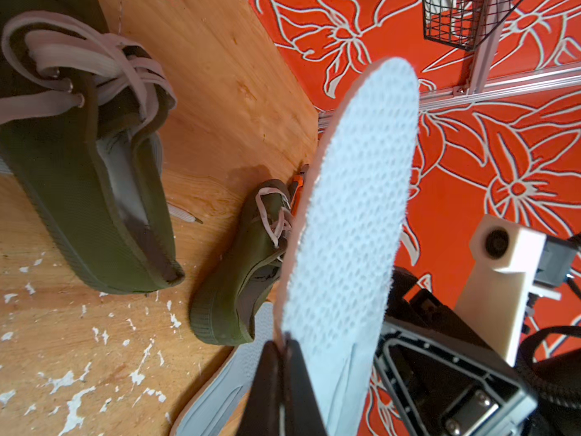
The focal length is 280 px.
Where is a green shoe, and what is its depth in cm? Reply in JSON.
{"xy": [233, 291], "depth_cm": 30.8}
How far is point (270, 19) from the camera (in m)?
0.549
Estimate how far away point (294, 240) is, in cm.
8.9
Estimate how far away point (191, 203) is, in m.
0.334
